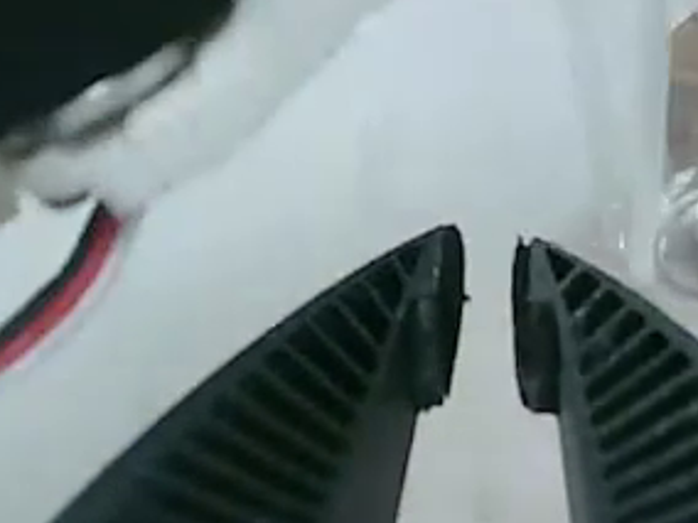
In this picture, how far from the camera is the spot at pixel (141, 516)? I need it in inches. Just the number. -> 3.8
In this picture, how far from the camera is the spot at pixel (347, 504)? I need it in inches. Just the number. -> 4.1
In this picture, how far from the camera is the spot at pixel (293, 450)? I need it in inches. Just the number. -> 4.1
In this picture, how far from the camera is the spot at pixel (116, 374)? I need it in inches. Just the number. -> 14.7
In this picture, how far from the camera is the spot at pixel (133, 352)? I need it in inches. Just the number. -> 15.0
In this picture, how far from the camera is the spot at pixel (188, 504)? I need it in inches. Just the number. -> 3.8
